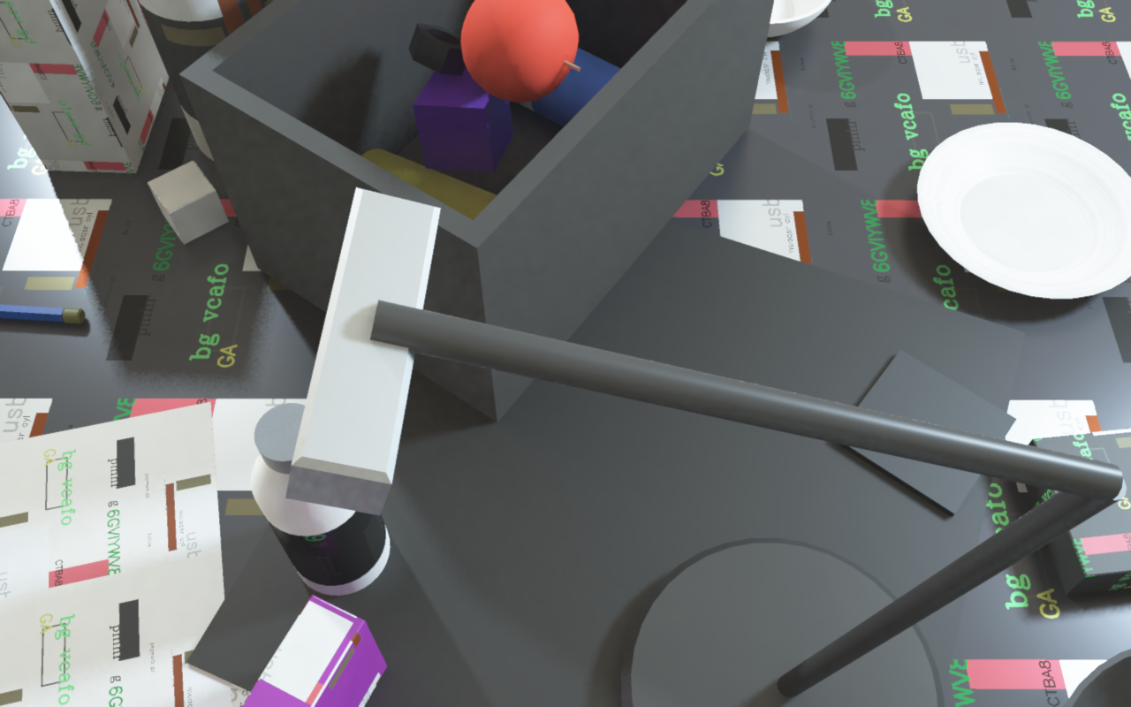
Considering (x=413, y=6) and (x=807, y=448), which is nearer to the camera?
(x=807, y=448)

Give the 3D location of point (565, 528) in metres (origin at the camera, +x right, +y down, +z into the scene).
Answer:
(0.000, 0.100, 0.612)

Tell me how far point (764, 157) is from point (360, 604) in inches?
16.36

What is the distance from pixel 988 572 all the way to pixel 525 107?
20.00 inches

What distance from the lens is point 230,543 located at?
0.610 meters

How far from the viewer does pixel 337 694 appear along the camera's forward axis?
0.510m

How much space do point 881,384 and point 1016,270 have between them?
136 mm

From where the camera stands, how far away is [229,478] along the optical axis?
2.075 feet

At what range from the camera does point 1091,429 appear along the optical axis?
2.129ft

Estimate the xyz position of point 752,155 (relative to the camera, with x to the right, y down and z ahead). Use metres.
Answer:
(0.133, -0.142, 0.768)

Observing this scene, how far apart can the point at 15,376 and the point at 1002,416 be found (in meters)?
0.606

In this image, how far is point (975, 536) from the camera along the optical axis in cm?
60.9

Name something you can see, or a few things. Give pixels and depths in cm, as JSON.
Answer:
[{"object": "nut", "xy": [437, 49], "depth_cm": 64.3}]

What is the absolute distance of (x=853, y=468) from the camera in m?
0.632

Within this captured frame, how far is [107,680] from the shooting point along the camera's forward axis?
569 mm

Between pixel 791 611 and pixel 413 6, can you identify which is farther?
pixel 413 6

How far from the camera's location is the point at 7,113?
31.17 inches

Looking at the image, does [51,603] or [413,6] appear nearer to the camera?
[51,603]
